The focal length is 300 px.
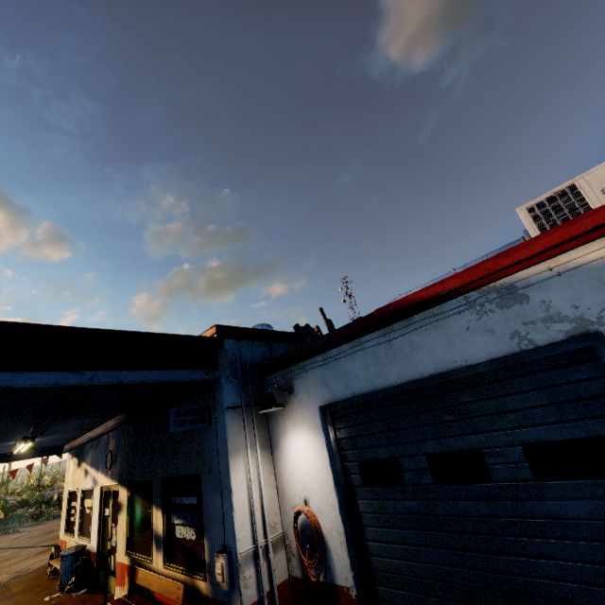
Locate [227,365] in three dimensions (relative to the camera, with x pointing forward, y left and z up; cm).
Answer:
(571, 142, -119)

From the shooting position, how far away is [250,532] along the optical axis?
478 centimetres

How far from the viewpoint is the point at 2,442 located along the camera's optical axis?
9.23m

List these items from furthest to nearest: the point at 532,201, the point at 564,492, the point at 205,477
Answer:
the point at 205,477, the point at 532,201, the point at 564,492

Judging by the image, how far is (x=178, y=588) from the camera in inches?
206

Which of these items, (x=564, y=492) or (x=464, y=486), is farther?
(x=464, y=486)

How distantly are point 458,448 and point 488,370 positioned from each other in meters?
1.02

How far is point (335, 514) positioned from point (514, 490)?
2461 mm

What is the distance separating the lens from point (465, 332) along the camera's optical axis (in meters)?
3.56

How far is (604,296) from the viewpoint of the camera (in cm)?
278

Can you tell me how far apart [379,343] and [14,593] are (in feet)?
46.7

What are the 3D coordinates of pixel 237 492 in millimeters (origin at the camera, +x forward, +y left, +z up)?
(4887, 1046, -3077)

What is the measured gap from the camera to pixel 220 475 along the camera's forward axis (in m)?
5.10

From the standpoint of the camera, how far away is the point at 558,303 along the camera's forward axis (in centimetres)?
300

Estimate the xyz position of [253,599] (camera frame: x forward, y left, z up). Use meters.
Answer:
(4.42, 0.71, -4.35)

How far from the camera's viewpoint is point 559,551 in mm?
2871

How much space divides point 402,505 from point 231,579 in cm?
280

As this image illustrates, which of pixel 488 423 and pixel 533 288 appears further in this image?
pixel 488 423

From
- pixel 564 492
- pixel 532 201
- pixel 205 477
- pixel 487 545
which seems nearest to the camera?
pixel 564 492

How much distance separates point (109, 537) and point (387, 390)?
969 cm

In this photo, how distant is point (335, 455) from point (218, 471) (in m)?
2.02

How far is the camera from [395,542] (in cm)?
395
